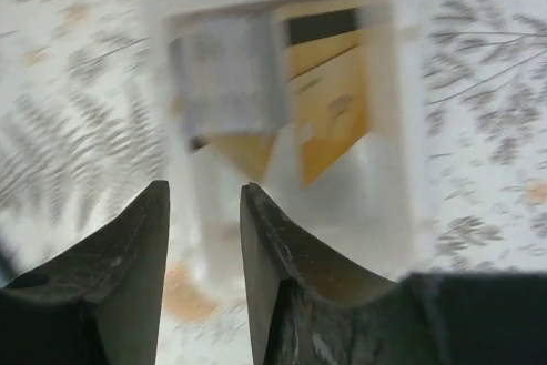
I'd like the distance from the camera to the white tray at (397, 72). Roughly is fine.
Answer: 285 millimeters
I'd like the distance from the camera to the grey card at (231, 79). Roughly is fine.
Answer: 295 millimeters
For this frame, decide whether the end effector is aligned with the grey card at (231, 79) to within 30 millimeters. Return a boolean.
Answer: false
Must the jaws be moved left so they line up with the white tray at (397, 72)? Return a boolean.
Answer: false
